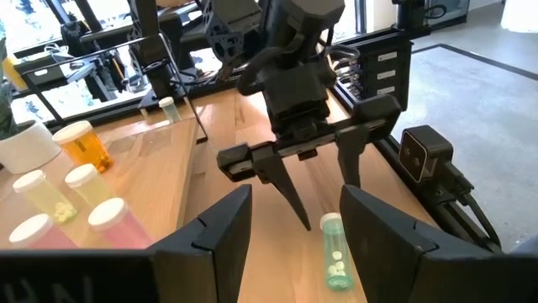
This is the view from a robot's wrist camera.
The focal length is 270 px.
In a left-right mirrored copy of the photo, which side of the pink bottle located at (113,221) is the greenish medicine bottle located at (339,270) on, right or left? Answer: left
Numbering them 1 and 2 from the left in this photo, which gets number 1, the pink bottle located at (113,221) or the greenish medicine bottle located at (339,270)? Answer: the pink bottle
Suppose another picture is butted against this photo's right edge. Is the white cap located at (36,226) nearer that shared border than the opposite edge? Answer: no
